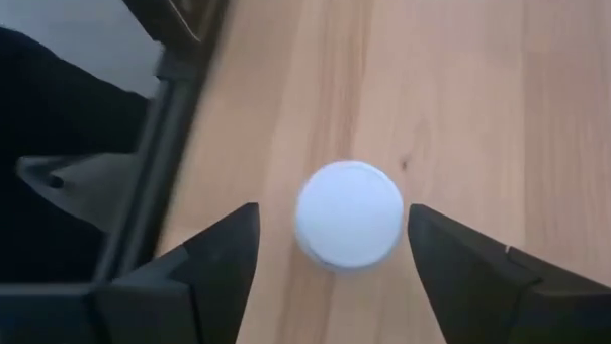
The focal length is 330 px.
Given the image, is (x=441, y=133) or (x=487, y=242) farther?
(x=441, y=133)

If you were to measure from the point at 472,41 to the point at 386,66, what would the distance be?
5.6 cm

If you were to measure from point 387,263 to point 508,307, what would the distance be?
0.108m

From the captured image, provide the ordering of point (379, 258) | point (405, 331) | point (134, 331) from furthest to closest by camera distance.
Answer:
point (405, 331), point (379, 258), point (134, 331)

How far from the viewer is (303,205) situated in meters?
0.109

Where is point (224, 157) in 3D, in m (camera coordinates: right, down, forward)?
(-0.047, -0.009, 0.191)

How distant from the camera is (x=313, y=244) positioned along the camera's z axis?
0.106 metres

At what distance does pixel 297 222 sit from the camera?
0.358ft

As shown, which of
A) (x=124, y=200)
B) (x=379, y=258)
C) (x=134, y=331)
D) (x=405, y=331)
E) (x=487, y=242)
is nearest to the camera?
(x=134, y=331)

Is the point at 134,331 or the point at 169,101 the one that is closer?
the point at 134,331

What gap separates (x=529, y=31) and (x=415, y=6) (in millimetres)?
72

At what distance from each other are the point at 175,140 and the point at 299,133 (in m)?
0.073

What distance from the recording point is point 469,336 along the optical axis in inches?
2.97

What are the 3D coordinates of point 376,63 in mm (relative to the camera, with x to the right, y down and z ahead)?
(44, -67, 202)

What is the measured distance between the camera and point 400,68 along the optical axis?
0.656ft

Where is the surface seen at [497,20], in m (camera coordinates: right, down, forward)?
(0.121, -0.096, 0.205)

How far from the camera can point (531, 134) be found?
0.183 meters

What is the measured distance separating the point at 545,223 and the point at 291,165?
137 millimetres

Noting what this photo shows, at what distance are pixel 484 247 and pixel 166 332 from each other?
67mm

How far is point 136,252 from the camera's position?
175mm

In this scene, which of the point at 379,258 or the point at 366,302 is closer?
the point at 379,258

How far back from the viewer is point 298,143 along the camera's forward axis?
19.1cm

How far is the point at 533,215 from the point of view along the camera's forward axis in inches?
6.73
